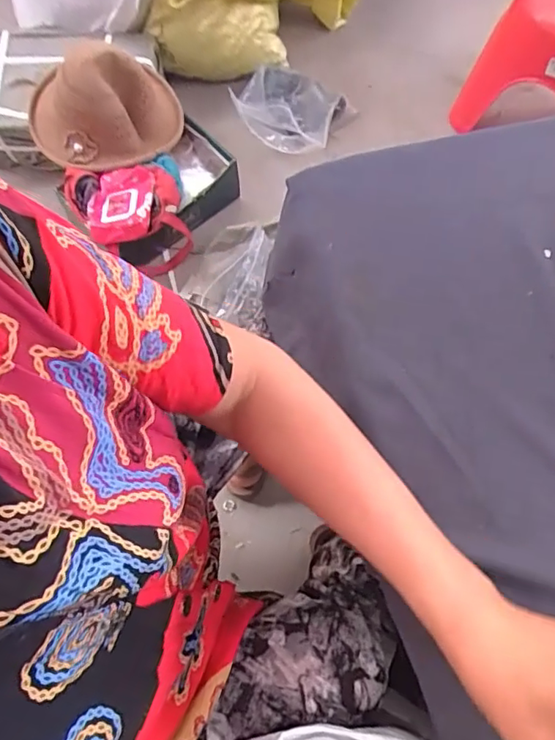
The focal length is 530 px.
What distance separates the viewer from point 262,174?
1142mm

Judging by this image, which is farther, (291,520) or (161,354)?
(291,520)

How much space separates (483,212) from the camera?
51.3cm

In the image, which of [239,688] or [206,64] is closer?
[239,688]

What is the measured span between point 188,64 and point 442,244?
947 mm

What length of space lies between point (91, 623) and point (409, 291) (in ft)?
1.22

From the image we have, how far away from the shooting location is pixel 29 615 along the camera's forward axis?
0.22m

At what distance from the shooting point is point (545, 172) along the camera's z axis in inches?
20.49

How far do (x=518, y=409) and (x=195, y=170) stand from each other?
32.86 inches

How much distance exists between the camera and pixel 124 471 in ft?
1.00

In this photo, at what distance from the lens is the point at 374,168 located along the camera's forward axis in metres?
0.54

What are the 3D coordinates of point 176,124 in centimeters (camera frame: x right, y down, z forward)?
(-19.3, -46.9, 102.1)

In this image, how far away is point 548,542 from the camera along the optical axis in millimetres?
409

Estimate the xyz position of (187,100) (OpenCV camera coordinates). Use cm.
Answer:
(-20.8, -62.3, 123.5)

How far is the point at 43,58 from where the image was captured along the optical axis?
41.82 inches

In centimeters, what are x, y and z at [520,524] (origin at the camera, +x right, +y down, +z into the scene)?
(18.9, 12.1, 41.5)

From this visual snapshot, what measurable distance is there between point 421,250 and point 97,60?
2.405 feet

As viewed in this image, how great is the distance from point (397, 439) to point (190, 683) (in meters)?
0.24

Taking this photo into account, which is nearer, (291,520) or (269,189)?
(291,520)

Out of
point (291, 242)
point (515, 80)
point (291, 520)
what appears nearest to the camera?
point (291, 242)

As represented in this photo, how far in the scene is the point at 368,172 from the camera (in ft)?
1.78

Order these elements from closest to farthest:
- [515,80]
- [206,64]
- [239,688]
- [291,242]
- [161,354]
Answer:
[161,354]
[239,688]
[291,242]
[515,80]
[206,64]

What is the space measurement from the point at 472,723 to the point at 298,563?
48.9cm
